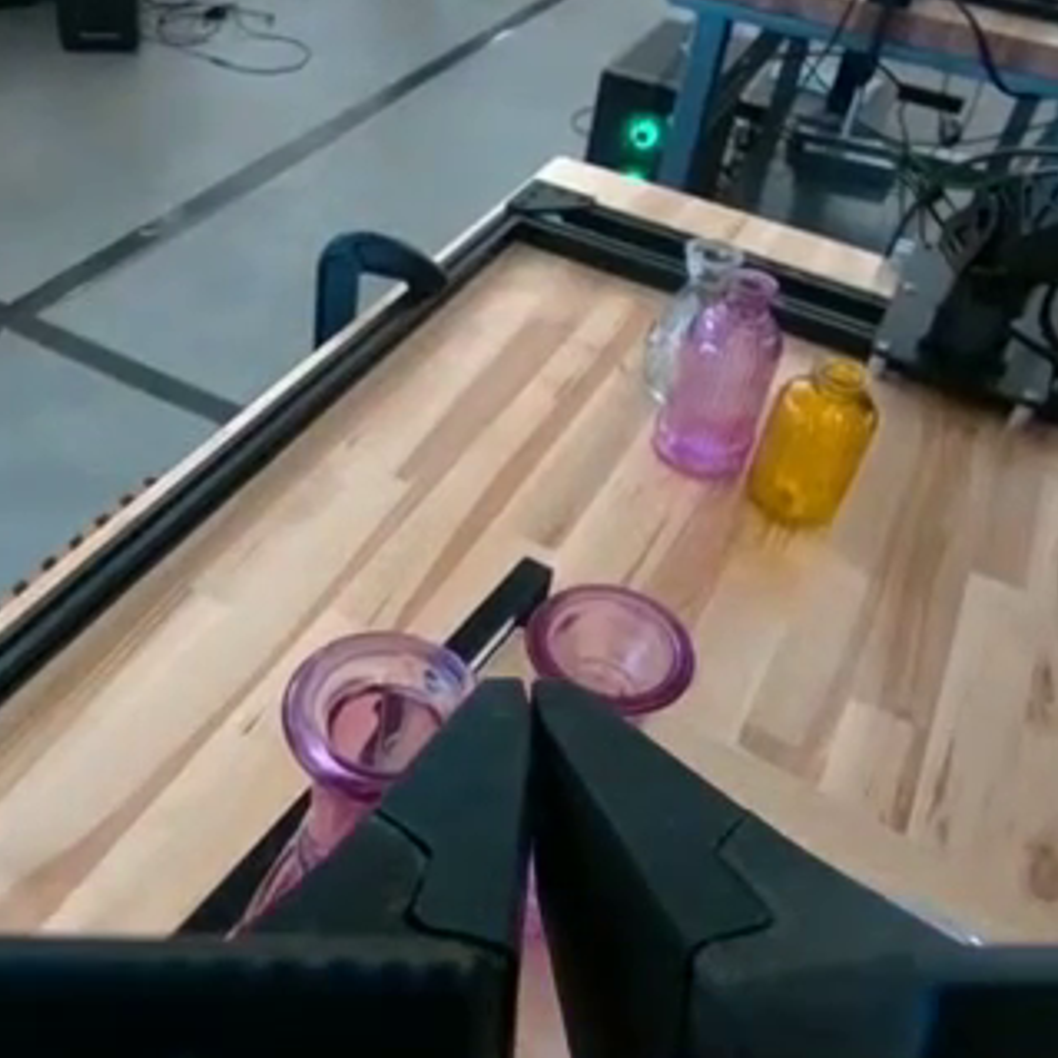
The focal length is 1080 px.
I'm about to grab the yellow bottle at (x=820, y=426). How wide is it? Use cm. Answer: The yellow bottle at (x=820, y=426) is roughly 5.9 cm across.
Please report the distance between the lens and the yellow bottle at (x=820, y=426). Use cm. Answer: From the lens, the yellow bottle at (x=820, y=426) is about 63.7 cm away.
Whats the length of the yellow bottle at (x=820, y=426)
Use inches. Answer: Lengthwise, the yellow bottle at (x=820, y=426) comes in at around 4.0 in.
